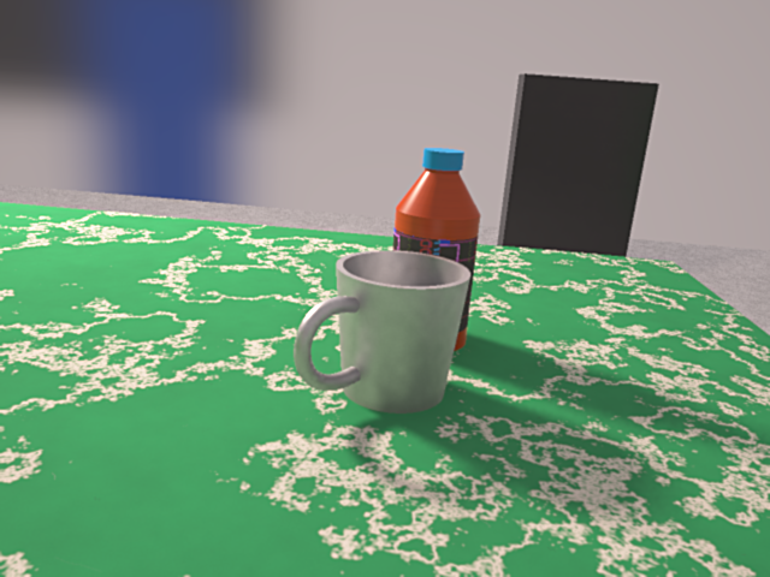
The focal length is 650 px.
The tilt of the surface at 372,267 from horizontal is 85 deg.
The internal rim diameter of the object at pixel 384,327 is 7.6 cm.
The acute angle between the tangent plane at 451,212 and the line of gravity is 33 deg.
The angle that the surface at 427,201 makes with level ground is 57 deg.
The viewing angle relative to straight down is 72 deg.
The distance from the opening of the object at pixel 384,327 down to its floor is 8.2 cm.
